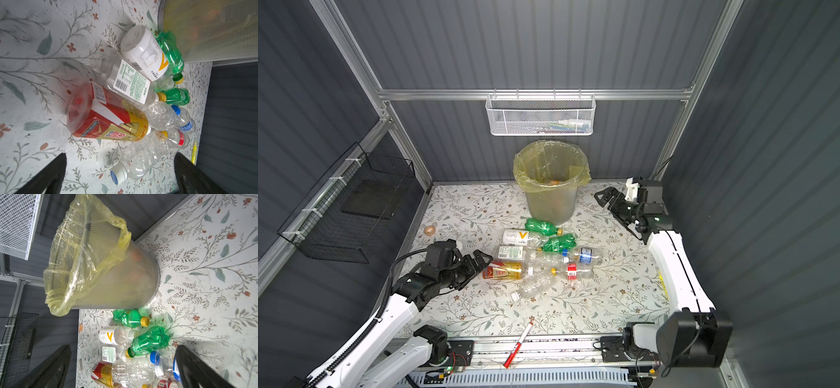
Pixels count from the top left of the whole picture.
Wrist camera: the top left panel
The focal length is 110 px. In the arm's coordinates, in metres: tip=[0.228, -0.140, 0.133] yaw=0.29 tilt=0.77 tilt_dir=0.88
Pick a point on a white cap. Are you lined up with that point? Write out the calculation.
White cap: at (120, 173)
Spot straight below the gripper: (88, 136)
Gap right in the image ~ 0.069 m
Gap up in the image ~ -0.091 m
Image right, in the arm's axes = (cos(yaw), sin(yaw)) = (cos(0.29), sin(0.29)) = (0.958, 0.286)
Image up, in the arm's axes = (-sin(yaw), cos(yaw)) = (-0.286, 0.958)
Move = gap right * image right + gap up * image up = 0.069 * (0.958, 0.286) + (-0.091) * (-0.286, 0.958) = (0.092, -0.067) m
New position = tip + move = (0.228, -0.140) + (0.092, -0.067) = (0.320, -0.207) m
Distance to move = sqrt(0.092**2 + (-0.067)**2) = 0.114 m
Lined up (within 0.02 m)? 0.114 >= 0.02, so no
